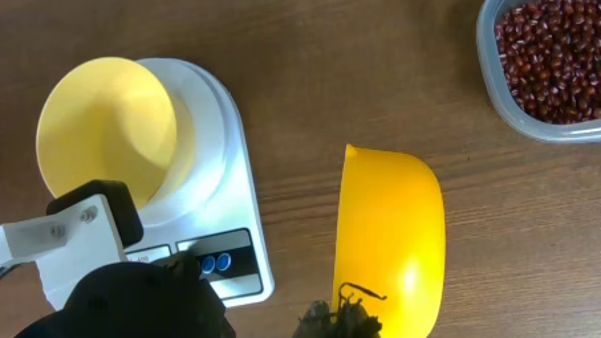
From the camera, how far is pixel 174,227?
37.4 cm, roughly.

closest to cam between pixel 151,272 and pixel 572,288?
The nearer one is pixel 151,272.

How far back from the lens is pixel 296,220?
Somewhere near 36.7 cm.

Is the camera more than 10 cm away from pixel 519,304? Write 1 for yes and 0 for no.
1

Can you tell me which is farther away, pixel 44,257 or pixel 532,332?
Pixel 532,332 is the farther one.

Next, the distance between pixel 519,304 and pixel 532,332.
Just about 2.2 cm.

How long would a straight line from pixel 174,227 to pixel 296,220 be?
Just about 10.3 cm.

